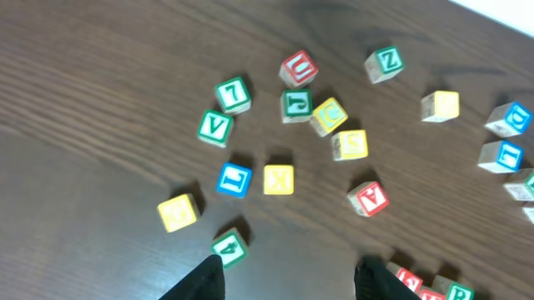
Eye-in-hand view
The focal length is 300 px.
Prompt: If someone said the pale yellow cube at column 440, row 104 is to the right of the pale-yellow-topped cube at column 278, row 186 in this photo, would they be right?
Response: yes

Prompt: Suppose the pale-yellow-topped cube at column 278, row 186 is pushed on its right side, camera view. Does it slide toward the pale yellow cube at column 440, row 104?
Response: no

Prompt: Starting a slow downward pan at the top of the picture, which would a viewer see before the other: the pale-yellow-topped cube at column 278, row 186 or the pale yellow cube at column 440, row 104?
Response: the pale yellow cube

